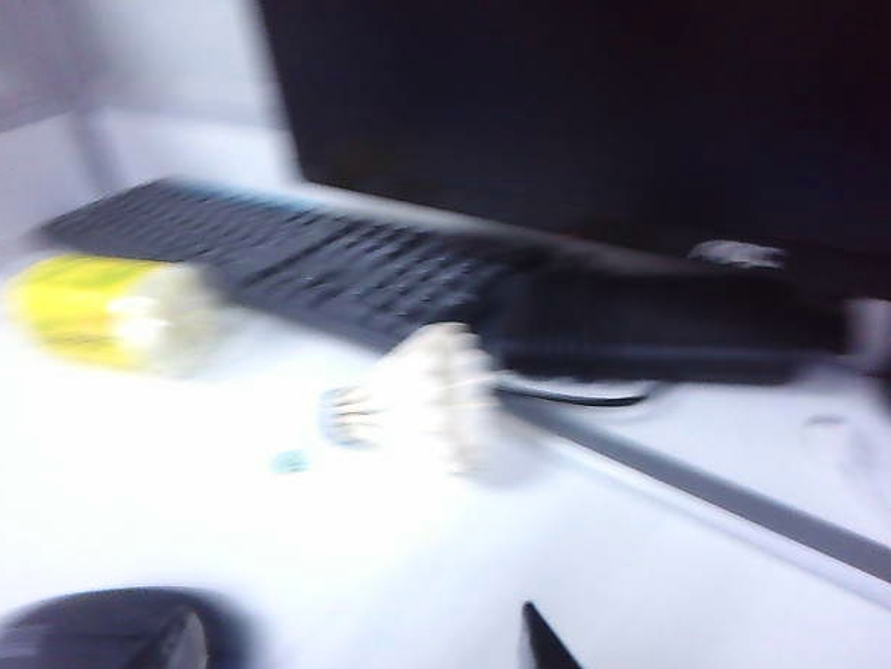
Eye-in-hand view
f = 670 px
- Which way would a fan aimed from the mouse at the badminton ball push the air, right or left as seen by the camera?
- right
- Is the pixel column number of the mouse higher than that of the image's centre column?
- no
